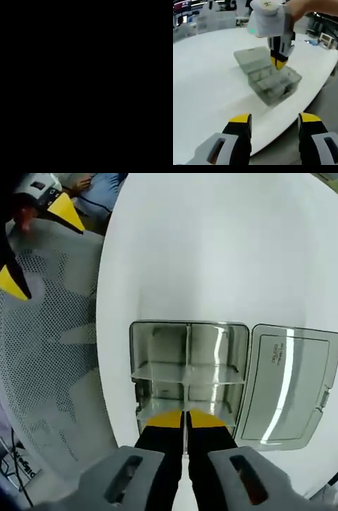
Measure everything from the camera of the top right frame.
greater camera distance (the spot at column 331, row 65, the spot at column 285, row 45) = the spot at column 331, row 65
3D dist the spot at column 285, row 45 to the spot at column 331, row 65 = 63 cm
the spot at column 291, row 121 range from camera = 22 cm
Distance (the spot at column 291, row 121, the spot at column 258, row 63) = 24 cm
